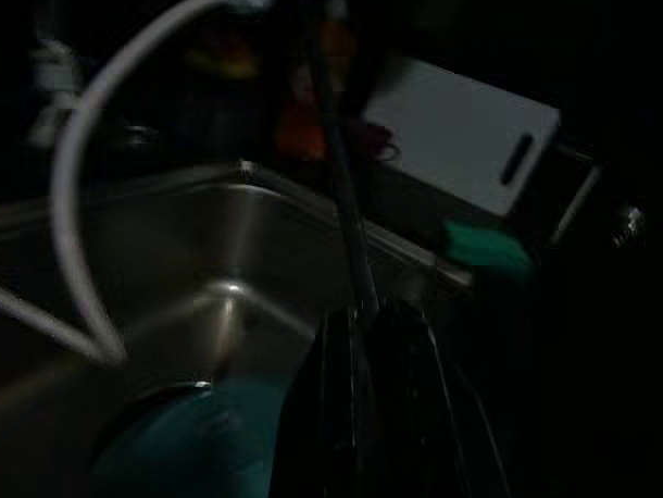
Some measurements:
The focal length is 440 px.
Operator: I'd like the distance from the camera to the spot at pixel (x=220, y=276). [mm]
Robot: Somewhere near 637 mm.
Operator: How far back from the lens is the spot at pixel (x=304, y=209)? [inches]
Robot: It's 23.6 in away.
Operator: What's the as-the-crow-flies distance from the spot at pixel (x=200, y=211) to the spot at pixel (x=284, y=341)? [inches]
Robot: Close to 8.2 in.
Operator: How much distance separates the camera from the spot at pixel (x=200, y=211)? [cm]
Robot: Somewhere near 56.7 cm.
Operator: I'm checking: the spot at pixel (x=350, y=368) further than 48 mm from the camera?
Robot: yep
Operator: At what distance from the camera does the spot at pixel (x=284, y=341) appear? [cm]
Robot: Around 61.2 cm.
